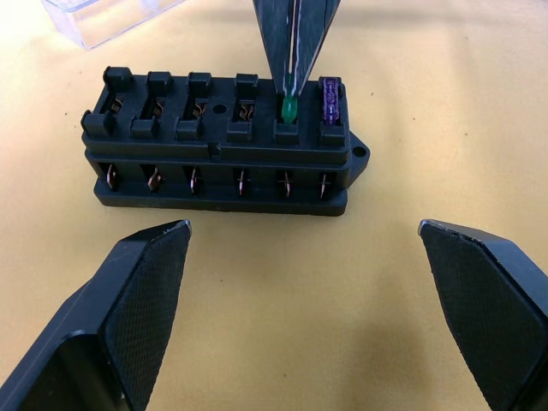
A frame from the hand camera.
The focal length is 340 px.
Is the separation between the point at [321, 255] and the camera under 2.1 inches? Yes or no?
no

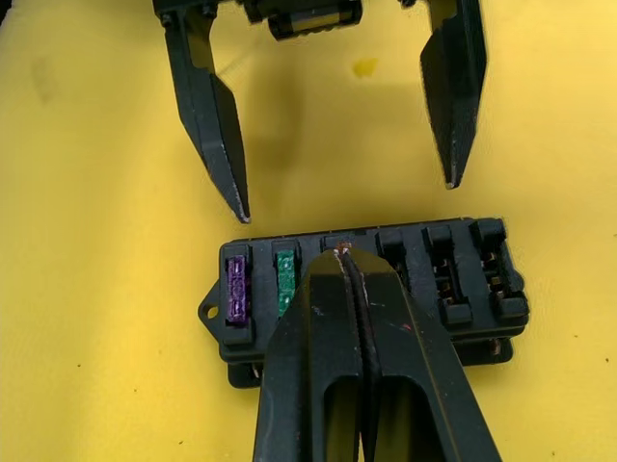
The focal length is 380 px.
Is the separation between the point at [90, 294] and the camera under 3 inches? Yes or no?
no

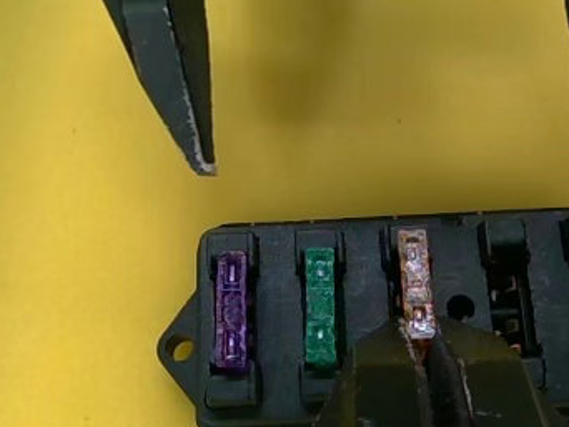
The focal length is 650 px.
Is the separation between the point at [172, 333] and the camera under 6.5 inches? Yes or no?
yes

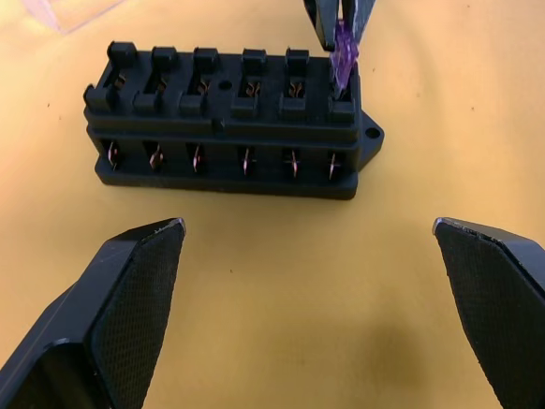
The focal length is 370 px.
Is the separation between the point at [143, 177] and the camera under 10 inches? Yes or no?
yes

